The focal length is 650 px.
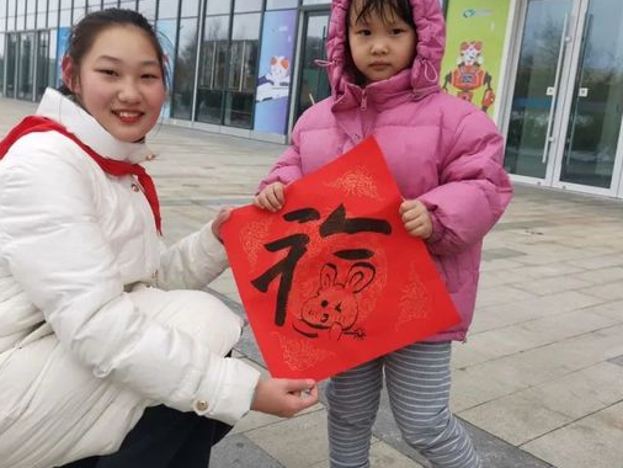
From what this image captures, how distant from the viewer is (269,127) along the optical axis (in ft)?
46.9

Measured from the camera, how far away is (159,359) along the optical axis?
137 cm

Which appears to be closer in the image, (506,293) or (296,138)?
(296,138)

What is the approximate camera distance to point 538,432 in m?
2.57

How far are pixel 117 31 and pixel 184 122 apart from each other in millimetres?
16055

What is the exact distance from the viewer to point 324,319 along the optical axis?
5.48ft

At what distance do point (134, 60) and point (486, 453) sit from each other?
1.80 metres

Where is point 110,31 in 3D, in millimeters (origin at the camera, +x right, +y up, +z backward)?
(-490, 494, -1540)

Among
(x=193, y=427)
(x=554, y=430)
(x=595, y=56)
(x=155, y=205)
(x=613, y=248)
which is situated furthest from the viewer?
(x=595, y=56)

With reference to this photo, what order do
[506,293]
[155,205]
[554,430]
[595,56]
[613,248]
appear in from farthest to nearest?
[595,56], [613,248], [506,293], [554,430], [155,205]

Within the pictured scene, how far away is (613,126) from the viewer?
9483mm

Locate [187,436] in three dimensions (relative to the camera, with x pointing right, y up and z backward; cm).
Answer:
(-29, -48, -156)

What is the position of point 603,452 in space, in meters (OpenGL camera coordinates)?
(1.06, -0.79, -2.46)

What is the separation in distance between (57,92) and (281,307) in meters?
0.79

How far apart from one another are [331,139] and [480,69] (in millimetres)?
9565

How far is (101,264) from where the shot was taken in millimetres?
1382

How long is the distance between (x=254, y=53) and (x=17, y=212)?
1386 centimetres

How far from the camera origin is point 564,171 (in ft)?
33.2

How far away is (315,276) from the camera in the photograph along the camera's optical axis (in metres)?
1.69

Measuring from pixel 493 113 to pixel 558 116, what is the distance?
984 mm

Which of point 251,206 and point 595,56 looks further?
point 595,56

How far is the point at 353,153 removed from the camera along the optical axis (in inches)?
63.7

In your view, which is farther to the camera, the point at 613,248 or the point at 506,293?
the point at 613,248
